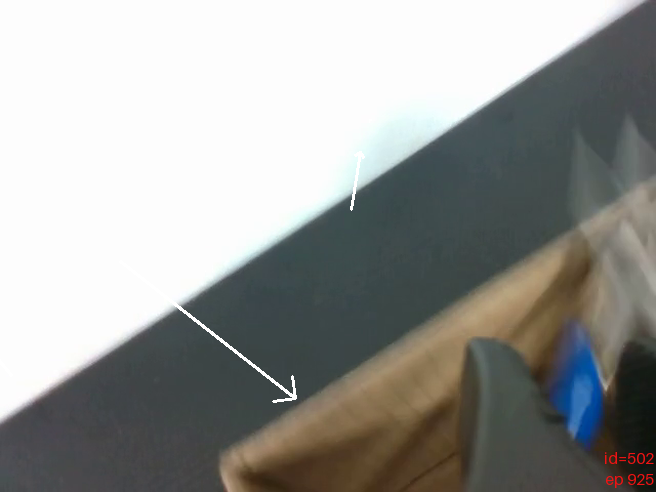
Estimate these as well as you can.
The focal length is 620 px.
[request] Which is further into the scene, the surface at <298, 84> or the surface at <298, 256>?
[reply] the surface at <298, 256>
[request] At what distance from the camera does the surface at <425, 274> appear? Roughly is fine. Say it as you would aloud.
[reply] thirty-two centimetres
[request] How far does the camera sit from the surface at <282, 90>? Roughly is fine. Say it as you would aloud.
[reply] thirty centimetres
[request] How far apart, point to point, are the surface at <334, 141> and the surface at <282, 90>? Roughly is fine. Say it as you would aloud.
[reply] five centimetres
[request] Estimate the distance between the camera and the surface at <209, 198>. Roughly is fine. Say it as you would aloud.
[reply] thirty-three centimetres
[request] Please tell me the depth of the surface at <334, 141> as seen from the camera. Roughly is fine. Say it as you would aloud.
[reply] thirty-four centimetres
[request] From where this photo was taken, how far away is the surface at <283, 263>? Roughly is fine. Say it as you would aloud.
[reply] thirty-five centimetres
